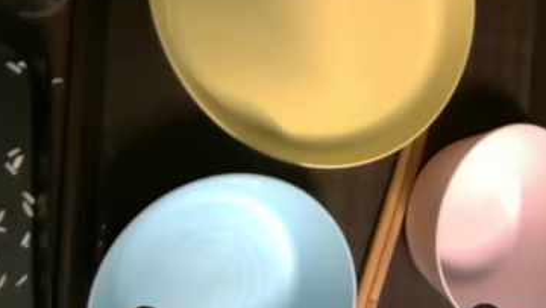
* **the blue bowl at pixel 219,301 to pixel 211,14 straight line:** 14.6 cm
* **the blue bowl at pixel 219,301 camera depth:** 25.8 cm
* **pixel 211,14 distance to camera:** 24.9 cm
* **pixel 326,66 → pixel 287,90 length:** 2.7 cm
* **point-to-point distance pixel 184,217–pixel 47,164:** 6.6 cm
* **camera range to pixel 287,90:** 26.6 cm
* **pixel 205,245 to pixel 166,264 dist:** 2.1 cm
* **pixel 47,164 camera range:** 22.9 cm
